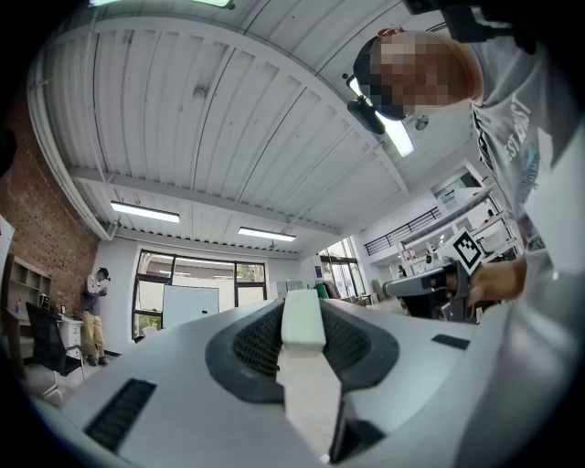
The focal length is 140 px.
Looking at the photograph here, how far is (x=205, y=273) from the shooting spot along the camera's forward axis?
9.425ft

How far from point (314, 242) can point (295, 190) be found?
2136 mm

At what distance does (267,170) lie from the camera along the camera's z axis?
1.786m

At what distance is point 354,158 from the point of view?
1.718 meters

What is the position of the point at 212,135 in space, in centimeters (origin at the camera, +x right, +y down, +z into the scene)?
(-92.7, -109.9, 122.9)

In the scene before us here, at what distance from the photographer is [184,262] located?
2634mm

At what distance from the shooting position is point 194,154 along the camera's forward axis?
4.452 ft

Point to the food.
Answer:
(303, 319)

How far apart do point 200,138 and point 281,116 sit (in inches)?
37.33

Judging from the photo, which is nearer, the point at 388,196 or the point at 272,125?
the point at 272,125

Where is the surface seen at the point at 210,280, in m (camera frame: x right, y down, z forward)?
(-1.996, 1.121, 2.890)

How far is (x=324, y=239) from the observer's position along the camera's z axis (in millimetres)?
3810

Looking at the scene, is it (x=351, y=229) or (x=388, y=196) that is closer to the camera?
(x=388, y=196)

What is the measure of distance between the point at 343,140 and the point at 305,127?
1.658 ft

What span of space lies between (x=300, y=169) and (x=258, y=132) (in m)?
0.750

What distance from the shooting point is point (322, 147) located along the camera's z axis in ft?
5.105

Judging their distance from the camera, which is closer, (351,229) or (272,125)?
(272,125)

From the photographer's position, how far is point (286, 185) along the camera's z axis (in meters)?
2.062
